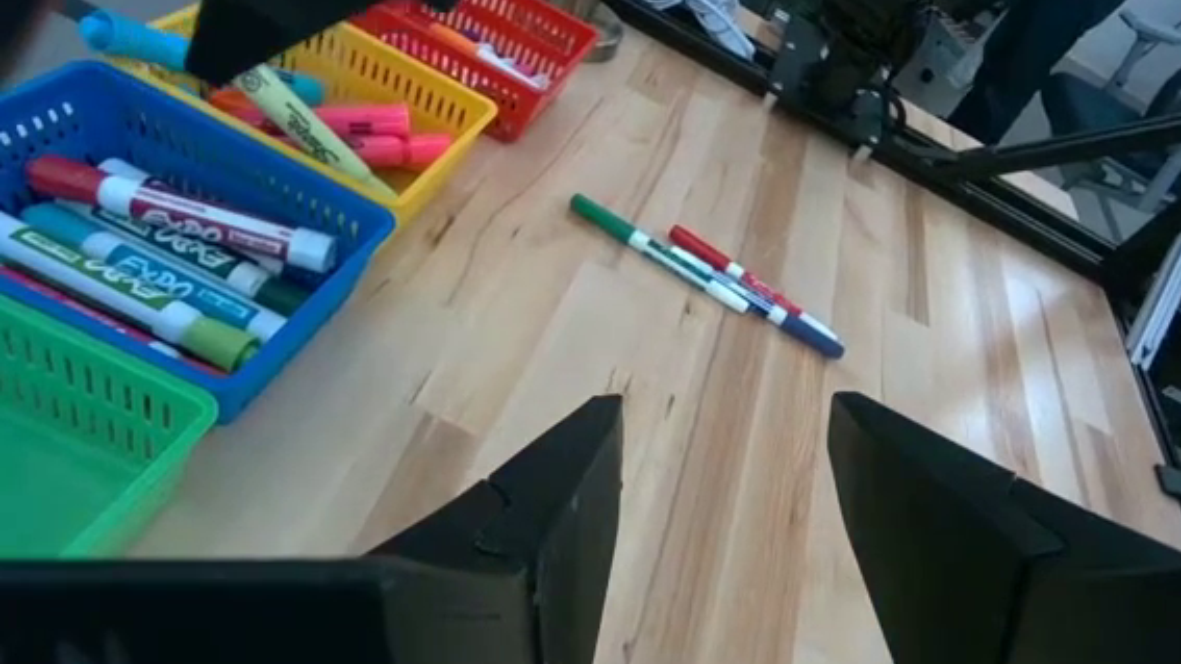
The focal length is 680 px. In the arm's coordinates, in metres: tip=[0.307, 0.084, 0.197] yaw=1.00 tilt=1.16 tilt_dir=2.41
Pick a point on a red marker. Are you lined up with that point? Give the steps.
Red marker: at (63, 177)
Spot straight below the gripper: below the image
Offset right in the image: about -0.228 m
Offset up in the image: about 0.175 m
Image right, in the arm's axes = (cos(yaw), sin(yaw)) = (cos(1.00), sin(1.00)) = (0.540, 0.841)
Image up, in the arm's axes = (-sin(yaw), cos(yaw)) = (-0.841, 0.540)
Move = offset right * image right + offset up * image up = -0.228 * (0.540, 0.841) + 0.175 * (-0.841, 0.540) = (-0.270, -0.097) m
New position = tip + move = (0.307, 0.084) + (-0.270, -0.097) = (0.037, -0.013) m
Distance to move = sqrt((-0.270)^2 + (-0.097)^2) = 0.287 m
Lined up (within 0.02 m)? 0.287 >= 0.02, so no
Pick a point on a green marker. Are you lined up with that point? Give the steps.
Green marker: at (609, 221)
Spot straight below the gripper: below the image
Offset right in the image: about 0.014 m
Offset up in the image: about 0.294 m
Image right, in the arm's axes = (cos(yaw), sin(yaw)) = (cos(1.00), sin(1.00)) = (0.540, 0.841)
Image up, in the arm's axes = (-sin(yaw), cos(yaw)) = (-0.841, 0.540)
Move = offset right * image right + offset up * image up = 0.014 * (0.540, 0.841) + 0.294 * (-0.841, 0.540) = (-0.240, 0.171) m
New position = tip + move = (0.307, 0.084) + (-0.240, 0.171) = (0.067, 0.255) m
Distance to move = sqrt((-0.240)^2 + 0.171^2) = 0.295 m
Lined up (within 0.02 m)? 0.295 >= 0.02, so no
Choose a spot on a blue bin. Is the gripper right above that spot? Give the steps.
Blue bin: at (90, 115)
Spot straight below the gripper: below the image
Offset right in the image: about -0.235 m
Offset up in the image: about 0.210 m
Image right, in the arm's axes = (cos(yaw), sin(yaw)) = (cos(1.00), sin(1.00)) = (0.540, 0.841)
Image up, in the arm's axes = (-sin(yaw), cos(yaw)) = (-0.841, 0.540)
Move = offset right * image right + offset up * image up = -0.235 * (0.540, 0.841) + 0.210 * (-0.841, 0.540) = (-0.304, -0.084) m
New position = tip + move = (0.307, 0.084) + (-0.304, -0.084) = (0.003, 0.000) m
Distance to move = sqrt((-0.304)^2 + (-0.084)^2) = 0.315 m
Lined up (within 0.02 m)? 0.315 >= 0.02, so no
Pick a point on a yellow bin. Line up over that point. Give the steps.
Yellow bin: at (367, 73)
Spot straight below the gripper: below the image
Offset right in the image: about -0.147 m
Offset up in the image: about 0.314 m
Image right, in the arm's axes = (cos(yaw), sin(yaw)) = (cos(1.00), sin(1.00)) = (0.540, 0.841)
Image up, in the arm's axes = (-sin(yaw), cos(yaw)) = (-0.841, 0.540)
Move = offset right * image right + offset up * image up = -0.147 * (0.540, 0.841) + 0.314 * (-0.841, 0.540) = (-0.343, 0.046) m
New position = tip + move = (0.307, 0.084) + (-0.343, 0.046) = (-0.036, 0.130) m
Distance to move = sqrt((-0.343)^2 + 0.046^2) = 0.346 m
Lined up already (within 0.02 m)? 0.346 >= 0.02, so no
